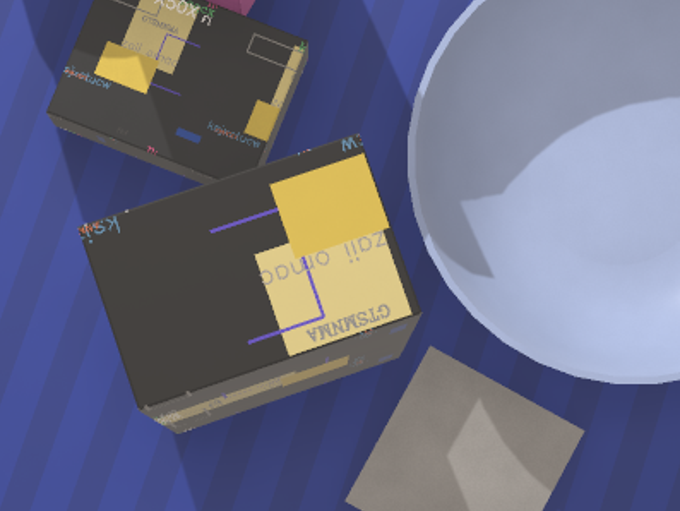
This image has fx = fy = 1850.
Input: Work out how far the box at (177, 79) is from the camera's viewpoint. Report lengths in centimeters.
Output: 77.2 cm
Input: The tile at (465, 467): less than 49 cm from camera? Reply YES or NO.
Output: NO
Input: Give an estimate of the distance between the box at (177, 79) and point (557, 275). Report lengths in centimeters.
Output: 18.0 cm
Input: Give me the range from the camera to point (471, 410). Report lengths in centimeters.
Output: 77.9 cm
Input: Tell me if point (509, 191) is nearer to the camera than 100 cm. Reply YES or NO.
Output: YES
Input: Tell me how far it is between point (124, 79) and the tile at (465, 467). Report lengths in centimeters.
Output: 21.5 cm
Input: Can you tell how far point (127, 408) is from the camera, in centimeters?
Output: 78.1 cm
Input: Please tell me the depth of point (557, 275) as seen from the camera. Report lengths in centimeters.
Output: 78.7 cm
